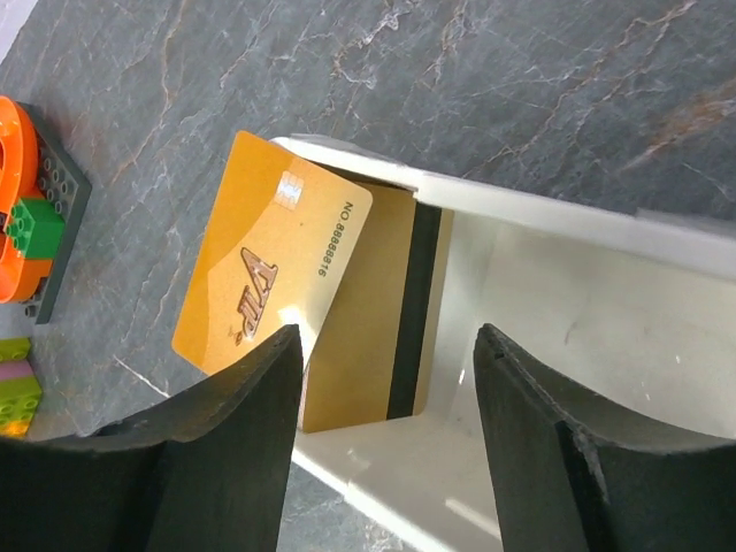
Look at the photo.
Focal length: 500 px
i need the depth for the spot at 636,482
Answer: about 49 millimeters
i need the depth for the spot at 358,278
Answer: about 157 millimeters
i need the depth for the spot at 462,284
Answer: about 189 millimeters
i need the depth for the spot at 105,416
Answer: about 355 millimeters
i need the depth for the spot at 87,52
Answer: about 358 millimeters
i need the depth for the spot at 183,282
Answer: about 296 millimeters
